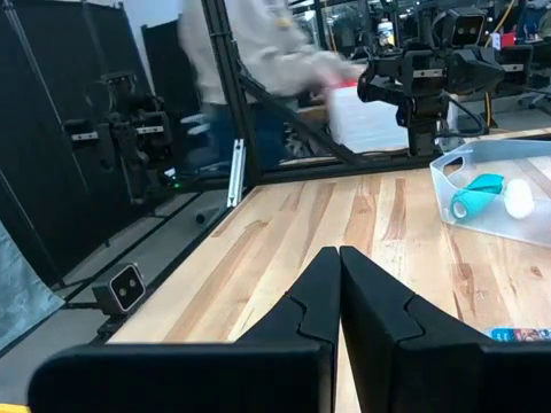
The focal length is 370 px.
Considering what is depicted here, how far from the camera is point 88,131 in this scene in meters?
0.73

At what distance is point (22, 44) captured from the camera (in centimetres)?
260.0

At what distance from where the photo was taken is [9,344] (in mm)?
2056

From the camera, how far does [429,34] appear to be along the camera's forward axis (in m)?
0.55

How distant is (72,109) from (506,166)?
3.06 metres

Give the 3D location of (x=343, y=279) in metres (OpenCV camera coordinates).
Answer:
(0.016, 0.017, 0.087)

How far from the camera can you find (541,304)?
0.31 meters

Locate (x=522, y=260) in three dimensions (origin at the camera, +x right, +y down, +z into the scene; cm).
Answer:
(26.3, 5.8, 37.2)

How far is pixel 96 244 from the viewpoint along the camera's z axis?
295.8cm

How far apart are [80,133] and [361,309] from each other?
76.9 centimetres

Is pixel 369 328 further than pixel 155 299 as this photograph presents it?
No

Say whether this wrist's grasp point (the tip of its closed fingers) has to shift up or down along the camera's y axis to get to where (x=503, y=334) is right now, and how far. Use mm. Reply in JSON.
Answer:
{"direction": "down", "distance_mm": 87}

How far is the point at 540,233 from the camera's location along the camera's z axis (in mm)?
385

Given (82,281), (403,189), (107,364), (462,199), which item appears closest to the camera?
(107,364)

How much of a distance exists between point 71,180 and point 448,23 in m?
2.88

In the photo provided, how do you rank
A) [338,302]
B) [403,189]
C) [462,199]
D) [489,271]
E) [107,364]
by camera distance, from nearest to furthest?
[107,364]
[338,302]
[489,271]
[462,199]
[403,189]

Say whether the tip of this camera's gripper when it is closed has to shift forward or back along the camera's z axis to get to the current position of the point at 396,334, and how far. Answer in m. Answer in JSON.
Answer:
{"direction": "back", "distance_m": 0.048}

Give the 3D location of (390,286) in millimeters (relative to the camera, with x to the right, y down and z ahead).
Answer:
(24, 17, 76)

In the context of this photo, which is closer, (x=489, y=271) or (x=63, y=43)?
(x=489, y=271)

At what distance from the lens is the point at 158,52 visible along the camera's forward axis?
142.68 inches

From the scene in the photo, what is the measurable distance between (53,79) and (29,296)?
1.52m

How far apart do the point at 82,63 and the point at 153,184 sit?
269.9 cm

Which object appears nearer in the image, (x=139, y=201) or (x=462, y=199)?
(x=462, y=199)

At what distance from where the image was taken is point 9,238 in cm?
229.0

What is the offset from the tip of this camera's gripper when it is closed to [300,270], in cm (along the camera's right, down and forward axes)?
(1.1, 6.1, 35.6)

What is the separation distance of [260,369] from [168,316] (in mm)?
436

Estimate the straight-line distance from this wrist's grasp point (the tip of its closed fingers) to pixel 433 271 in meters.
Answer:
0.33
